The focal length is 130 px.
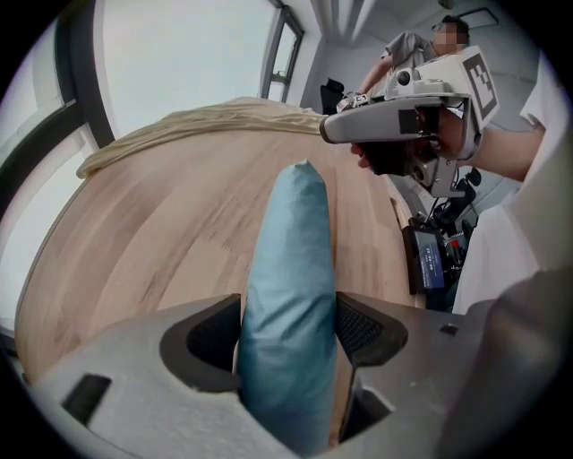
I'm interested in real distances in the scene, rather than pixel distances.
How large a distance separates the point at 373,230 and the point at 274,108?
2.098ft

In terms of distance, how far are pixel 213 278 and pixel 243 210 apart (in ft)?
0.286

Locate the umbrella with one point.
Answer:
(291, 306)

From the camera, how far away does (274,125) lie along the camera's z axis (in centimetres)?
33.3

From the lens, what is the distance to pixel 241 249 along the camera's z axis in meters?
0.137

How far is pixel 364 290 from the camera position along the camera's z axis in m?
0.143

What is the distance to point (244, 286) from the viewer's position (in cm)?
11.8

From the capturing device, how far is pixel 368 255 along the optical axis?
17.2 centimetres

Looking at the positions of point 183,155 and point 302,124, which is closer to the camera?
point 183,155

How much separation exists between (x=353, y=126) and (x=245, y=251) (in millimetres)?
151

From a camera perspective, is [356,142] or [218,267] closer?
[356,142]

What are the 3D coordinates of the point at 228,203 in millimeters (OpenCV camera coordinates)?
(-74, -31, 164)

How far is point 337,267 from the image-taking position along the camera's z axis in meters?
0.152

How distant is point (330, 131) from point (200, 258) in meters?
0.168

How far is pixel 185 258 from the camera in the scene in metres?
0.116

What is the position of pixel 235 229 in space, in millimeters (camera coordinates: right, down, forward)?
(-58, 1, 148)

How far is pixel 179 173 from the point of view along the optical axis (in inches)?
6.86

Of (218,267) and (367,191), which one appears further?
(367,191)
